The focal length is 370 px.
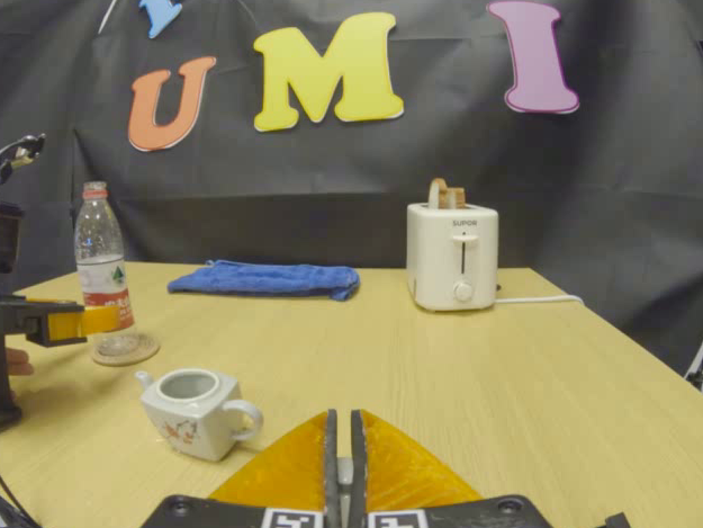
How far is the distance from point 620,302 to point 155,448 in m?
0.81

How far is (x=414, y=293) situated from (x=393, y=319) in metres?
0.08

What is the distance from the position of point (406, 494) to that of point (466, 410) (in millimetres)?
217

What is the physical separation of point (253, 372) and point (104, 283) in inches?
8.20

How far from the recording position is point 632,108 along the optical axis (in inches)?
19.18

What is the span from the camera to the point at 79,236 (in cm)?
32.5

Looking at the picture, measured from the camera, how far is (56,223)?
92.4 cm

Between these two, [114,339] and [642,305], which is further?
[642,305]

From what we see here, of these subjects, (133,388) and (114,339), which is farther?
(114,339)

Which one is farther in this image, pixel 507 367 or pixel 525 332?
pixel 525 332

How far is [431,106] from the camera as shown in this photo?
25.56 inches

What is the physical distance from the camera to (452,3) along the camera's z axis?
0.57m

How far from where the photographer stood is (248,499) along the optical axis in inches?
3.02

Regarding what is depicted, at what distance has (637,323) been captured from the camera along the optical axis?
57.6 cm

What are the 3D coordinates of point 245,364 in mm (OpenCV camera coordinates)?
(-117, 126, 371)

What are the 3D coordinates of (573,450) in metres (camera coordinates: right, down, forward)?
(0.162, 0.156, 0.189)

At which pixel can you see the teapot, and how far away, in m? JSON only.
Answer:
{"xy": [200, 411], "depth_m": 0.192}

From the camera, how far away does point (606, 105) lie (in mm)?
511
